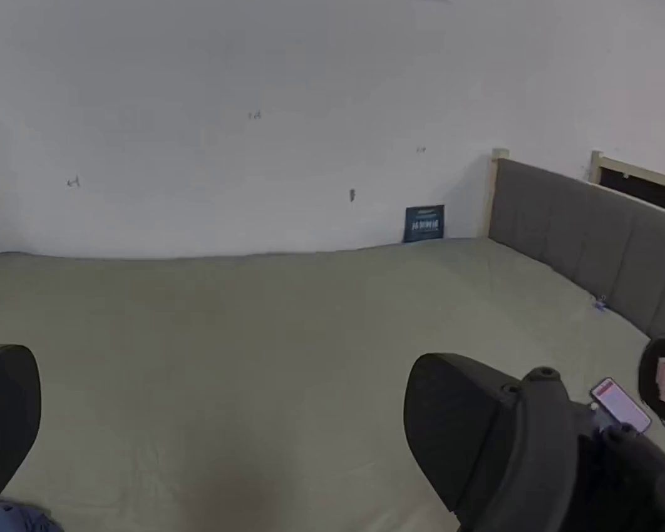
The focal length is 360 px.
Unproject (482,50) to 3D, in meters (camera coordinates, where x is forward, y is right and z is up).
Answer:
(1.187, 0.656, 0.789)

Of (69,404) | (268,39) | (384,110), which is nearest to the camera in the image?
(69,404)

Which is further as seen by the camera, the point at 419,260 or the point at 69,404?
the point at 419,260

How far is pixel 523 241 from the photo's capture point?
1.195 meters

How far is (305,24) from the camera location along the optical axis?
96.3 centimetres

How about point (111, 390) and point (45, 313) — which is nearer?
point (111, 390)

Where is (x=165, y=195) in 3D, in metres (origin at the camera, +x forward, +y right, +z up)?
(1.064, -0.547, 0.225)

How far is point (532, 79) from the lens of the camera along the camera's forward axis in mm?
1310

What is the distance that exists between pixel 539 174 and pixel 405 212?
520 mm

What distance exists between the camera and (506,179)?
4.132 ft

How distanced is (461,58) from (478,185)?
508 millimetres

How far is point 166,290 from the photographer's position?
2.975 ft

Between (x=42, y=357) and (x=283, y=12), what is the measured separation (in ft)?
3.884

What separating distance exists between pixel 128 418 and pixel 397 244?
1061mm

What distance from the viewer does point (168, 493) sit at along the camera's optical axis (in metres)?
0.411

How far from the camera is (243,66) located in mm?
964

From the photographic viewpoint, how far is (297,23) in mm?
954

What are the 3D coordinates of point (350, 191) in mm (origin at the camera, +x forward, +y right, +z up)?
(1255, 70, 258)

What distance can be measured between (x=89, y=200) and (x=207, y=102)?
539 mm

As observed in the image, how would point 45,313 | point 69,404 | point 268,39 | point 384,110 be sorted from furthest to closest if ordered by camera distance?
point 384,110, point 268,39, point 45,313, point 69,404

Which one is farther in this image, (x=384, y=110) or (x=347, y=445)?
(x=384, y=110)

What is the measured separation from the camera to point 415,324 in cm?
86.5

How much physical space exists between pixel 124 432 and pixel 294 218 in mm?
898
